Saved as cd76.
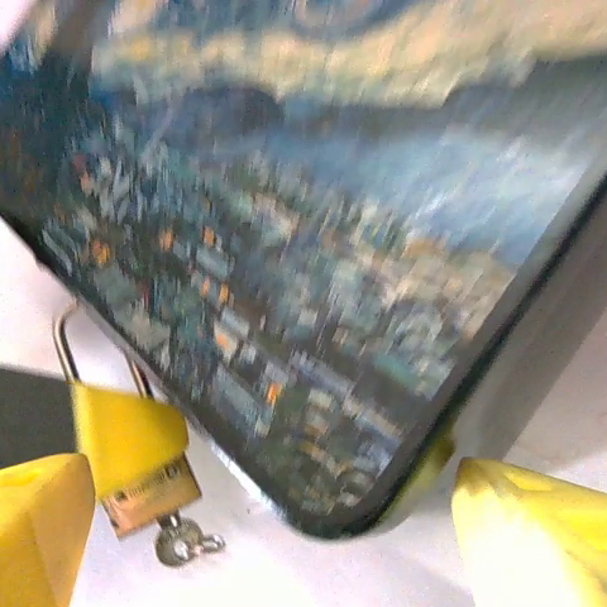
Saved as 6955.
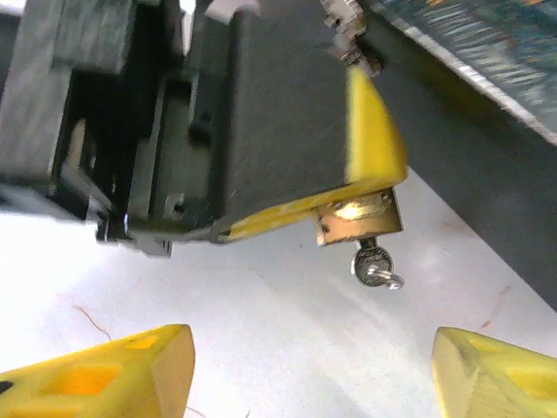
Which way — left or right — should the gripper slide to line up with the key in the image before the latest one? left
